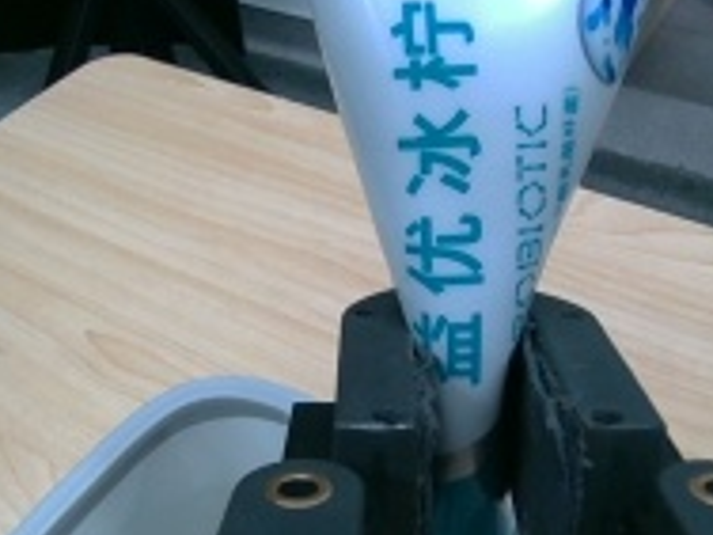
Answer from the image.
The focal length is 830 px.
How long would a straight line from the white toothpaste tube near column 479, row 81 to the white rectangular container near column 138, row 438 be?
My estimate is 11.7 centimeters.
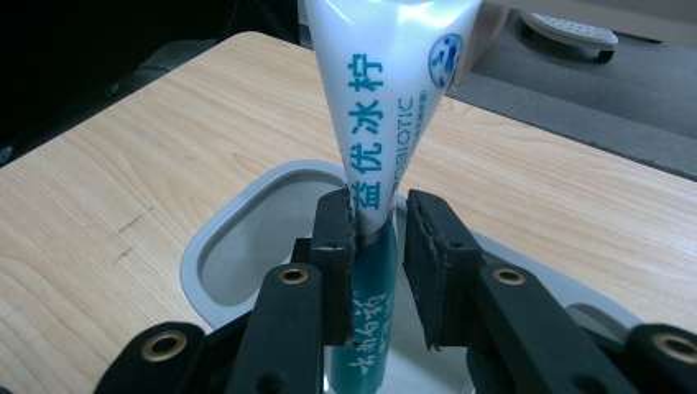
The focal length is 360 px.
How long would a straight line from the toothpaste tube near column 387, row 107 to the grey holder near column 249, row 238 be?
My estimate is 9.9 centimeters.
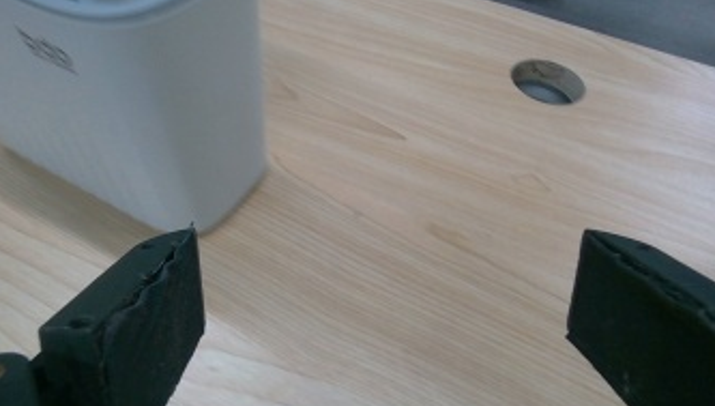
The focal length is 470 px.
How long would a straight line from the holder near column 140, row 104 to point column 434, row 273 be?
My estimate is 14.0 centimeters.
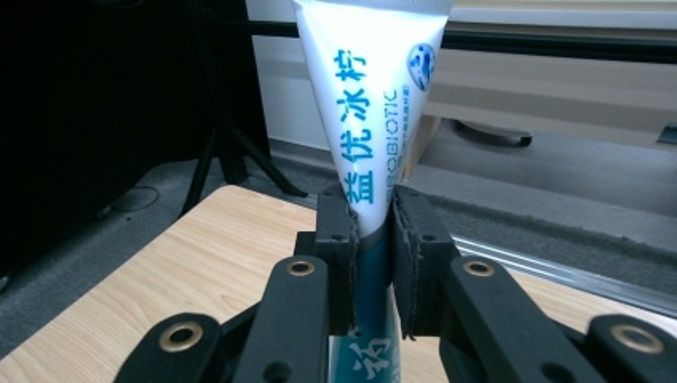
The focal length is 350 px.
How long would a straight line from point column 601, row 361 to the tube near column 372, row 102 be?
My estimate is 6.5 centimeters.
